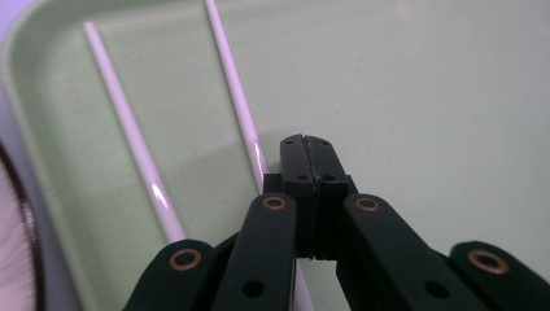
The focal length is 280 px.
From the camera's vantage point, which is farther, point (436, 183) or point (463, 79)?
point (463, 79)

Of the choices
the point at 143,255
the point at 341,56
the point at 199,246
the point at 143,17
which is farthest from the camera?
the point at 341,56

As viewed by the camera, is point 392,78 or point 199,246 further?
point 392,78

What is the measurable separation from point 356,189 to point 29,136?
9.6cm

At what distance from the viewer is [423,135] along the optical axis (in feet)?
0.451

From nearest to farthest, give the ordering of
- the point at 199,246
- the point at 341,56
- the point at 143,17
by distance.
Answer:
the point at 199,246 → the point at 143,17 → the point at 341,56

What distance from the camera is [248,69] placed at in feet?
0.400

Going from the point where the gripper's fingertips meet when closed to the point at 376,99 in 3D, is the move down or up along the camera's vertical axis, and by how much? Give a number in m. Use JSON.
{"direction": "up", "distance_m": 0.030}

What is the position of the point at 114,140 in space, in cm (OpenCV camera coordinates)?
(-5.6, -0.5, 9.8)

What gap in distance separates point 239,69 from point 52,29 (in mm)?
68

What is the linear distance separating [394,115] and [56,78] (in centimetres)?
14.1

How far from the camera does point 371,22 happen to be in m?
0.152

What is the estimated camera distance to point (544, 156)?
0.515 ft

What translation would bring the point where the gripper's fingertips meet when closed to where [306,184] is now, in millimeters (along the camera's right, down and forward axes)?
(-1, 6, -35)

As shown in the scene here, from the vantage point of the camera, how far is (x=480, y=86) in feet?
0.528

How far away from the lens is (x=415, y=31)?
0.524 feet

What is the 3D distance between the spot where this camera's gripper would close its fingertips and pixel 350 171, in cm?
2.4

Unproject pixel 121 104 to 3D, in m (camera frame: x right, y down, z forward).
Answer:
(-0.056, -0.019, 0.102)

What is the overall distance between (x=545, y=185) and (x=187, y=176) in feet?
0.600

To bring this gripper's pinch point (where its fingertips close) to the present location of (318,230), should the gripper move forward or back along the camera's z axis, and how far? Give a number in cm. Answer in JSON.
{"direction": "back", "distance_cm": 3.1}

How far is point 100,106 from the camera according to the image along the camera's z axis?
3.93 inches

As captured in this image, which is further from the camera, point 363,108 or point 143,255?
point 363,108

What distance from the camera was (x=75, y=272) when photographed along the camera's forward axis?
82mm

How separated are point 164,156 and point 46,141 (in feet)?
0.114

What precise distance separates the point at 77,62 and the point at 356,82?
11.7 centimetres

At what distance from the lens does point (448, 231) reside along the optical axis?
124 mm

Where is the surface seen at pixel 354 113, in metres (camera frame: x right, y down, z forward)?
(0.037, -0.020, 0.130)
